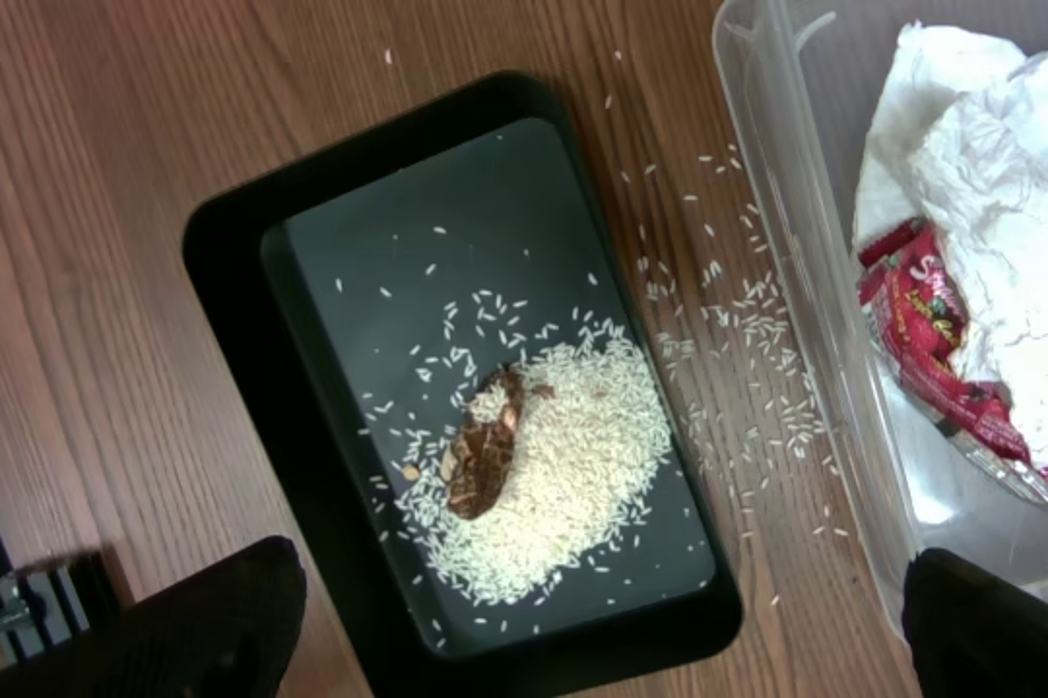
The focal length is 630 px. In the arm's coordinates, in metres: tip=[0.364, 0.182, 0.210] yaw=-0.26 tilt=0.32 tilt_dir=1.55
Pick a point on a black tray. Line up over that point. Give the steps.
Black tray: at (470, 167)
Where the gripper would land: (641, 359)
Error right in the picture ≈ -0.083 m
Error up in the picture ≈ 0.090 m
Picture right, in the arm's axes = (cos(yaw), sin(yaw)) = (cos(-0.26), sin(-0.26)) = (0.966, -0.257)
Picture up, in the arm's axes = (-sin(yaw), cos(yaw)) = (0.257, 0.966)
Move = error right × picture right + error up × picture up = -0.083 × (0.966, -0.257) + 0.090 × (0.257, 0.966) = (-0.057, 0.108) m
Goal = tip + move = (0.364, 0.182) + (-0.057, 0.108) = (0.307, 0.290) m
Length of the move = √((-0.057)² + 0.108²) = 0.122 m
Lined up already (within 0.02 m)? 0.122 ≥ 0.02, so no
